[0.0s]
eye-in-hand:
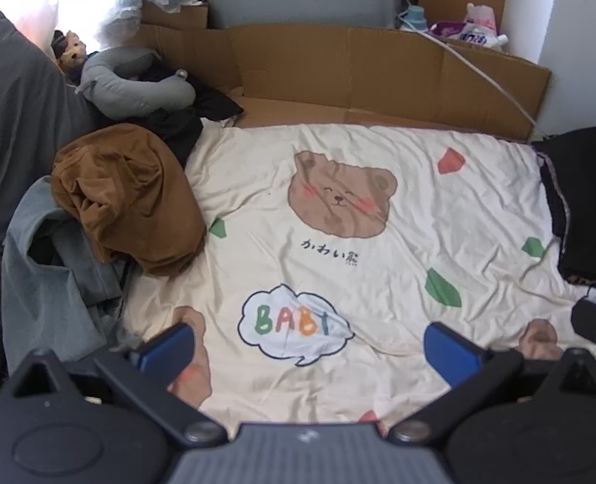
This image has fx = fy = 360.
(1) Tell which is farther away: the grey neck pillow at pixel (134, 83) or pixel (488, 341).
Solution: grey neck pillow at pixel (134, 83)
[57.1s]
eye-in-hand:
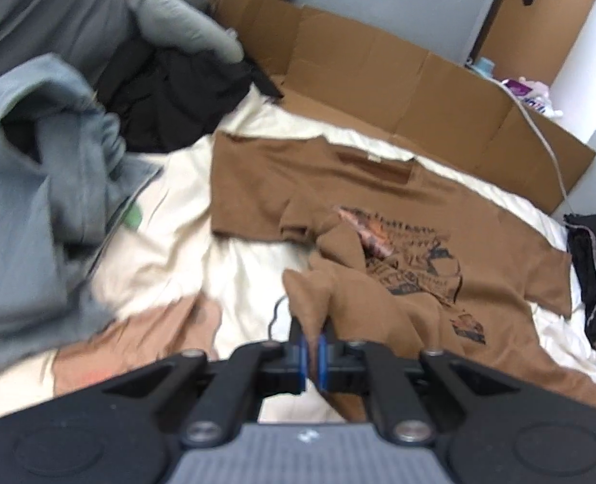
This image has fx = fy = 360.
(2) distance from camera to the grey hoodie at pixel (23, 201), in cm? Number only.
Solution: 27.2
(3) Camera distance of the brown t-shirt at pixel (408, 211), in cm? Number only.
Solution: 54.0
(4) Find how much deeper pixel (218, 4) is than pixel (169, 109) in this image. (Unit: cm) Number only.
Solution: 17.5
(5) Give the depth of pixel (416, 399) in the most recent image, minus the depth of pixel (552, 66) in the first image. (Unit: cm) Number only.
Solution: -43.4
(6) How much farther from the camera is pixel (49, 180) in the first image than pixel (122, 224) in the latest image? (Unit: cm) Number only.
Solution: 13.9
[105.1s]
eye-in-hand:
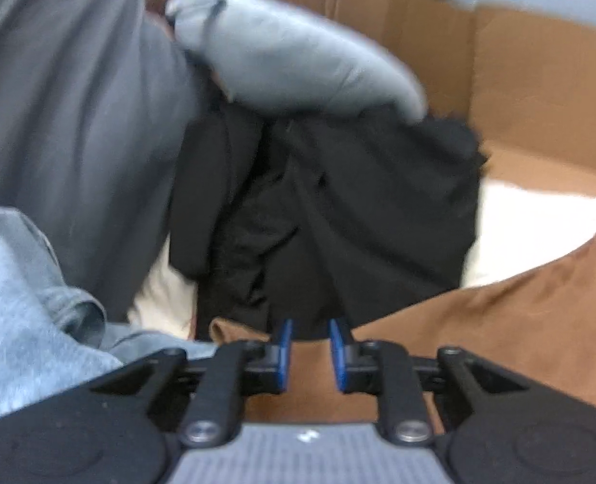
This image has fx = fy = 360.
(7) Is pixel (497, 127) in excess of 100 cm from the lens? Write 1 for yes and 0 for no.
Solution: 0
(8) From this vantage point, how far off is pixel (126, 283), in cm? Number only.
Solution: 25.0
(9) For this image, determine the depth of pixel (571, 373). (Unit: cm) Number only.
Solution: 18.1
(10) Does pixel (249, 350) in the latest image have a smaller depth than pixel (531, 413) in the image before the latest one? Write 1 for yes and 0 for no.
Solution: 0
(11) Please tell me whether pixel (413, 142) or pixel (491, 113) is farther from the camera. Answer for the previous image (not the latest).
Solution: pixel (413, 142)
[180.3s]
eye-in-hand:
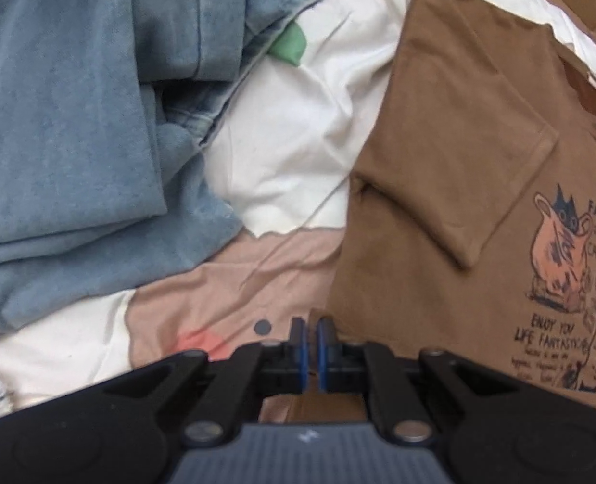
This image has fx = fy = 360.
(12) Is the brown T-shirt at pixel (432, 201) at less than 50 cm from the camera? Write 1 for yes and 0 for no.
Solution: 1
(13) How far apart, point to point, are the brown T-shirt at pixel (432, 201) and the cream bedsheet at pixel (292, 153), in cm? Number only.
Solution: 9.7
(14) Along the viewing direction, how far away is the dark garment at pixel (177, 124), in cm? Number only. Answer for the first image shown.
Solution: 67.9
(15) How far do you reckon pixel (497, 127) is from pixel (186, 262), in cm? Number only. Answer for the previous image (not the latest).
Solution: 45.5
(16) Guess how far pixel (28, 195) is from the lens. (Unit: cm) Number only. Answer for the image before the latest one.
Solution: 17.8
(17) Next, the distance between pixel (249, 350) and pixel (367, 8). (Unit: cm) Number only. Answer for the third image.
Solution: 45.2
